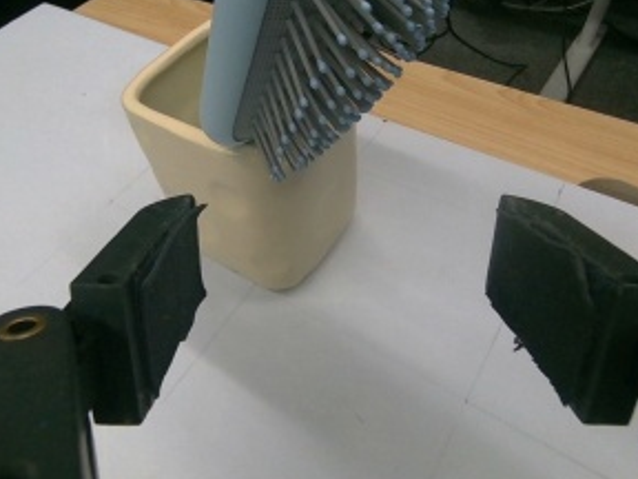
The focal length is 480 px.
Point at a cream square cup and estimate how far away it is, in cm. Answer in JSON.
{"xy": [273, 222], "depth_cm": 20.5}
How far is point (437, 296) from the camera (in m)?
0.249
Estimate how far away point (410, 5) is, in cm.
10.0
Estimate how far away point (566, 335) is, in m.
0.078
